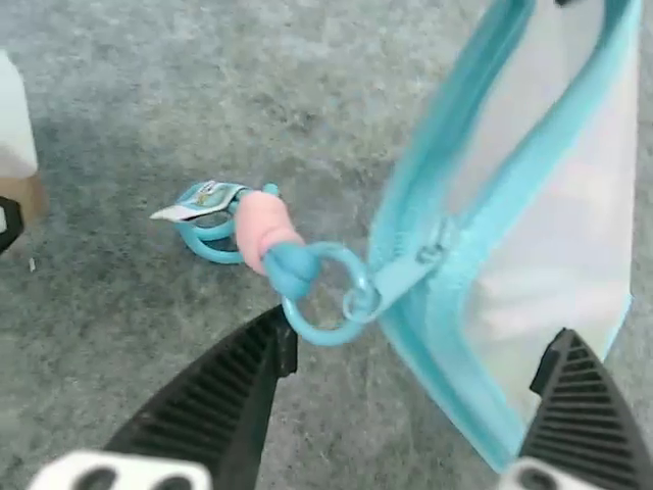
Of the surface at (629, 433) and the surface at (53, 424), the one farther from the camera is the surface at (53, 424).
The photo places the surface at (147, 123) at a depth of 21.1 cm.
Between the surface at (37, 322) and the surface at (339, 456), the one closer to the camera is the surface at (37, 322).
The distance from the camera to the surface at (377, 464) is 22.9 cm.
